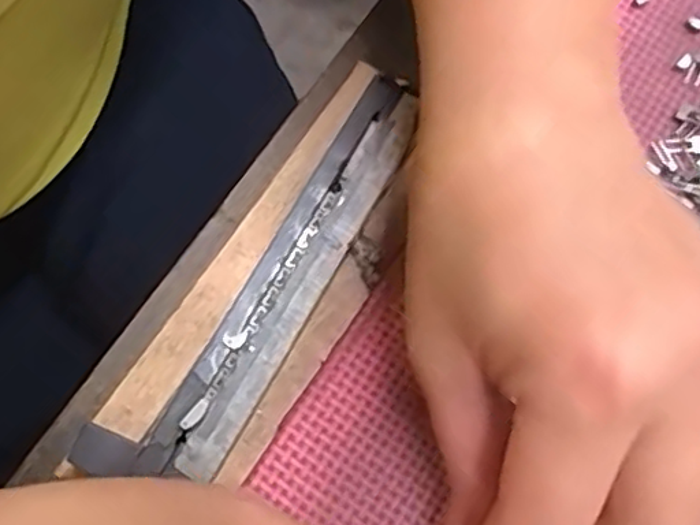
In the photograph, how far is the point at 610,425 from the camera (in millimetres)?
152

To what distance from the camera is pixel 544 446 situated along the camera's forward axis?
6.31 inches

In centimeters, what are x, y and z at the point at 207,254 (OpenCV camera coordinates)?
(-5.0, -0.3, 26.5)

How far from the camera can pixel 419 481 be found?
0.778ft

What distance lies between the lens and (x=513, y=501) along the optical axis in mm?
169

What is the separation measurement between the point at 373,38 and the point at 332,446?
0.15m

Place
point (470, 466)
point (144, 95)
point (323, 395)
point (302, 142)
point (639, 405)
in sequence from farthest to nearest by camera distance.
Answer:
point (144, 95), point (302, 142), point (323, 395), point (470, 466), point (639, 405)

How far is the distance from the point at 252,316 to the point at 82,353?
0.782 feet

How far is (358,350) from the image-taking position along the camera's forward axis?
0.25m

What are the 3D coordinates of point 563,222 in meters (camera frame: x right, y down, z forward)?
(0.045, -0.009, 0.165)

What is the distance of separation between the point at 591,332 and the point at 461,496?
0.223 feet

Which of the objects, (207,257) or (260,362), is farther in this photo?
(207,257)

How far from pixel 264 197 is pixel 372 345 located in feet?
0.21

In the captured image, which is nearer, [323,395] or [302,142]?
[323,395]

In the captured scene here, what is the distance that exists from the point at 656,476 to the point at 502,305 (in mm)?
47

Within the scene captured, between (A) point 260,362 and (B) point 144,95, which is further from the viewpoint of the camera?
(B) point 144,95

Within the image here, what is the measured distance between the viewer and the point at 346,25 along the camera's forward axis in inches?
42.76

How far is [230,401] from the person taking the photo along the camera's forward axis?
22.1 cm

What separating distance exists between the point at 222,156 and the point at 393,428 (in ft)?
0.81

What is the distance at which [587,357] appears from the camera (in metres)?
0.15

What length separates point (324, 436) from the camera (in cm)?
23.8

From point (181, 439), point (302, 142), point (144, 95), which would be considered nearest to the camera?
point (181, 439)

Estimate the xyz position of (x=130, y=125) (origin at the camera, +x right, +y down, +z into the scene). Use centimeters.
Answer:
(-12.4, -7.8, 43.0)
